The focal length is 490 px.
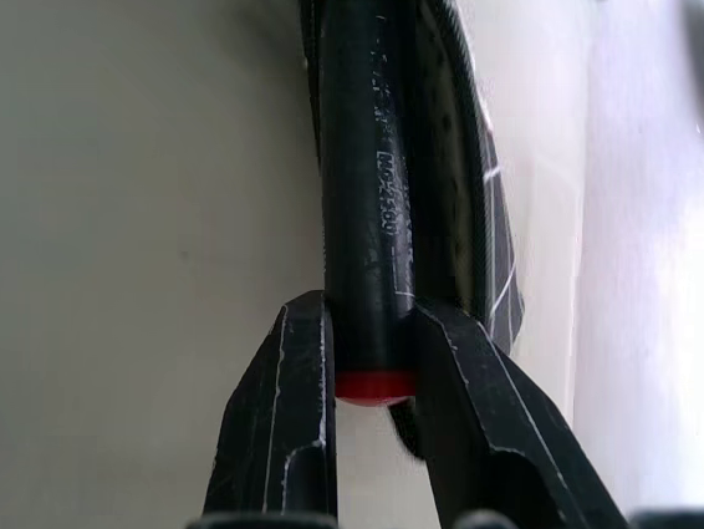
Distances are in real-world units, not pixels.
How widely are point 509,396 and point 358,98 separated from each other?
0.068m

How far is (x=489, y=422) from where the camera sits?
0.062m

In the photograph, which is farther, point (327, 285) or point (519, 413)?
point (327, 285)

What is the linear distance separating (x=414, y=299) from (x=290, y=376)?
0.124 ft

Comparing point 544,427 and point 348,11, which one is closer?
point 544,427

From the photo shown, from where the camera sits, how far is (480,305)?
0.106 m

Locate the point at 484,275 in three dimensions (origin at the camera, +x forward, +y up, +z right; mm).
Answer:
(108, -2, 29)

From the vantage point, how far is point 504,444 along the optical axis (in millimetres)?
60

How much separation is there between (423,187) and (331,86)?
0.102 ft

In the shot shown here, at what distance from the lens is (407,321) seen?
3.67 inches

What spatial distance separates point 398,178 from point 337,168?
0.51 inches

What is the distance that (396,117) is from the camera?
10.5cm

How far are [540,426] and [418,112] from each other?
3.02 inches

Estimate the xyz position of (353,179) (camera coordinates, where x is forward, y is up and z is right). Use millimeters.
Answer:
(100, 17, 0)

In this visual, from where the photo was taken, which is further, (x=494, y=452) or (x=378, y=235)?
(x=378, y=235)

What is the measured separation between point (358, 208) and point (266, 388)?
0.147ft

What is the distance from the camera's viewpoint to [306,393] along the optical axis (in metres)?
0.064

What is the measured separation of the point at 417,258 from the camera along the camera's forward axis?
11.4 cm

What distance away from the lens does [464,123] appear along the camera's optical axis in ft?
0.348

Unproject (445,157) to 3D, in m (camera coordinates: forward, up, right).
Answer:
(0.112, 0.024, 0.021)

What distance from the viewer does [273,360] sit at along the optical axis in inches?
2.78
